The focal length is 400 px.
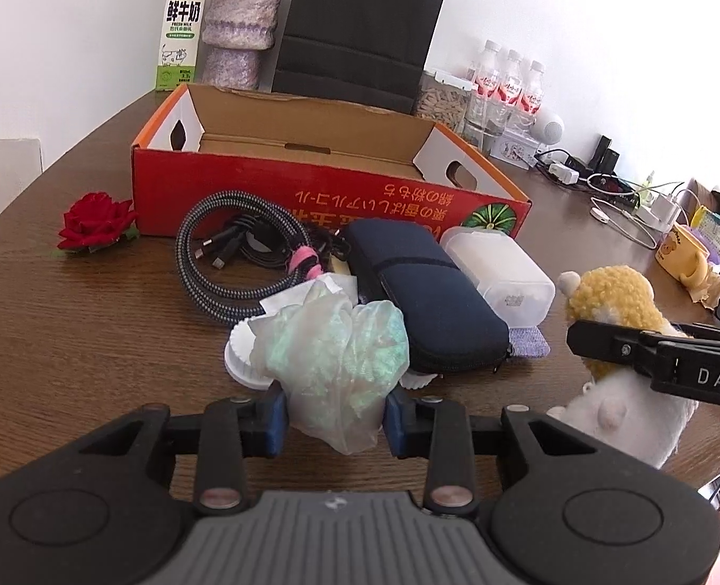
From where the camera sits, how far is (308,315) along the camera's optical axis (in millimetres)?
131

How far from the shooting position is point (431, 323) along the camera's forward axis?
198mm

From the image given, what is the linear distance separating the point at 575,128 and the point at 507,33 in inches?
12.06

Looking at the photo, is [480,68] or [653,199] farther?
[653,199]

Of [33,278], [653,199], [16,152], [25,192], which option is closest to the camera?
[33,278]

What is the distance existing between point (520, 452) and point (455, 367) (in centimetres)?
11.3

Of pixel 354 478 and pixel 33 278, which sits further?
pixel 33 278

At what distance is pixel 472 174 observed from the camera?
1.340 ft

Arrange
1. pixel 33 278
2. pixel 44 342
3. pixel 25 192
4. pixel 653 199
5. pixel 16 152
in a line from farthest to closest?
pixel 653 199 > pixel 16 152 > pixel 25 192 > pixel 33 278 > pixel 44 342

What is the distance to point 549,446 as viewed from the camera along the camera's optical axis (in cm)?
8.4

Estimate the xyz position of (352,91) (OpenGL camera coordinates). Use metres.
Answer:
(-0.009, 0.354, -0.636)

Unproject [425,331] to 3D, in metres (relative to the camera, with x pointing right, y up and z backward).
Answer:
(0.033, -0.019, -0.193)

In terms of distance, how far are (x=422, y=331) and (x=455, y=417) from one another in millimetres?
100

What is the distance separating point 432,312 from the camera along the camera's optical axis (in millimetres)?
205

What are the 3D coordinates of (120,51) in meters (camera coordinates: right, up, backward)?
(-0.485, 0.499, -0.591)

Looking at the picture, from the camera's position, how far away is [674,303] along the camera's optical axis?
0.466 metres

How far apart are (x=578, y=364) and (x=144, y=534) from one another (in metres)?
0.322

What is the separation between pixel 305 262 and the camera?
0.247 metres

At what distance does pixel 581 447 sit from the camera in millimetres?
76

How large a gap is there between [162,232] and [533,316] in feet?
0.925

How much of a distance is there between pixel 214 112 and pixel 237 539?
47.1cm

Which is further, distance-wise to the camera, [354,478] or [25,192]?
[25,192]

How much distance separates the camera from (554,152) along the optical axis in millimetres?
829
